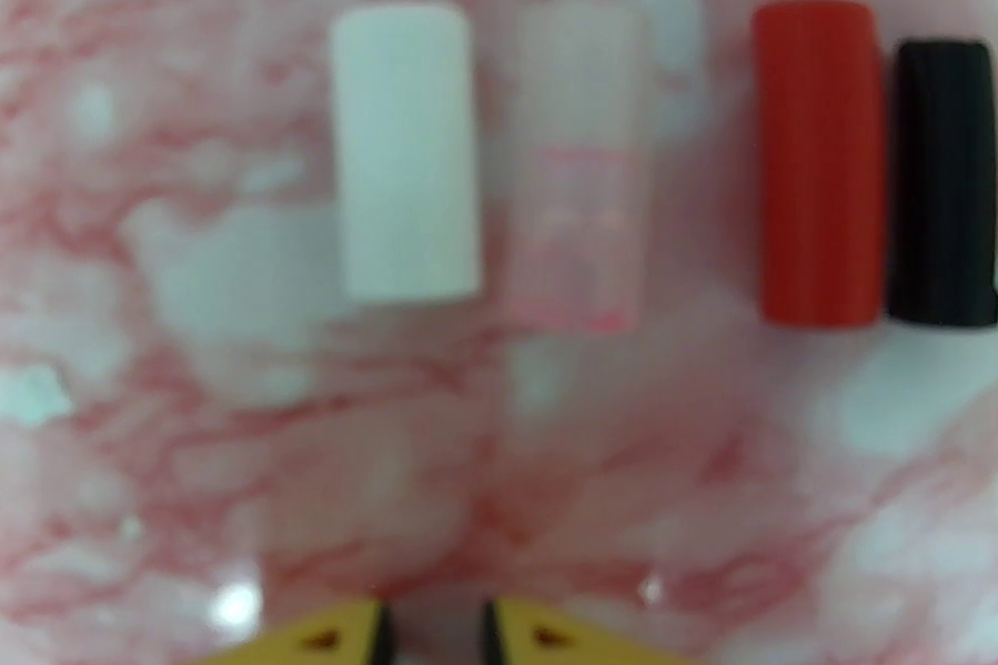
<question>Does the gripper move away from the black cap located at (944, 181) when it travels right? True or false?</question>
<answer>false</answer>
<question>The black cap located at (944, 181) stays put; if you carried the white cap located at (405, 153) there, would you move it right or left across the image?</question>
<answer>right</answer>
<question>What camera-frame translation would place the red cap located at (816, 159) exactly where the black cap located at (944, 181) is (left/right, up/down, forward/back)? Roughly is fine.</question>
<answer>right 2 centimetres; down 0 centimetres; forward 0 centimetres</answer>
